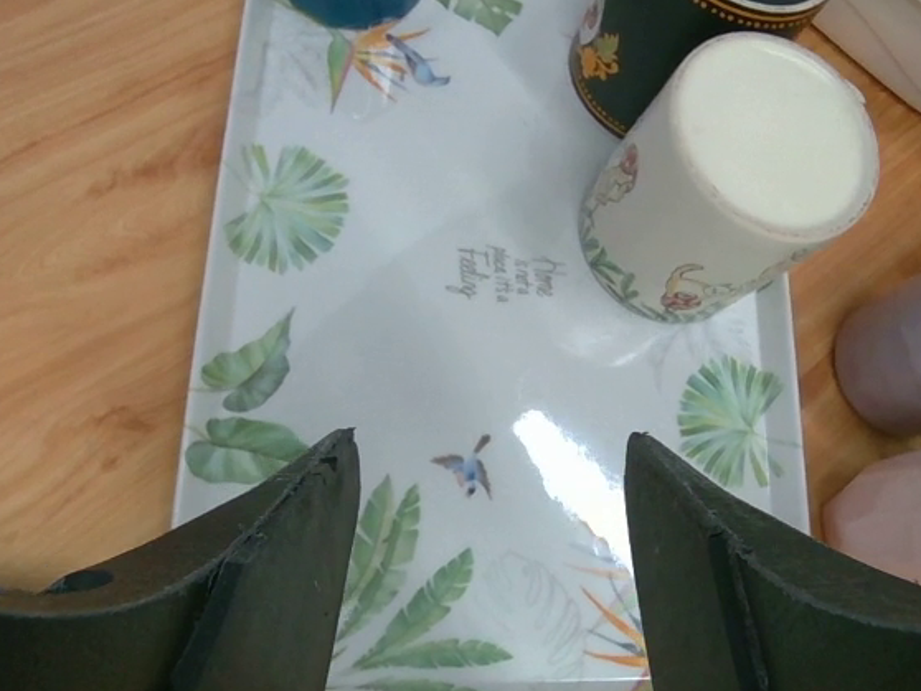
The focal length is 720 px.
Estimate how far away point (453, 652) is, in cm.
33.0
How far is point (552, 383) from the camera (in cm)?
37.1
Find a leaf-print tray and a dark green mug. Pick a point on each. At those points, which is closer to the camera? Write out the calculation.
Leaf-print tray: pixel (413, 319), depth ≈ 36.4 cm
Dark green mug: pixel (670, 2), depth ≈ 32.9 cm
Compare the depths: 32.9 < 36.4
Answer: dark green mug
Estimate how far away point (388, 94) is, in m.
0.40
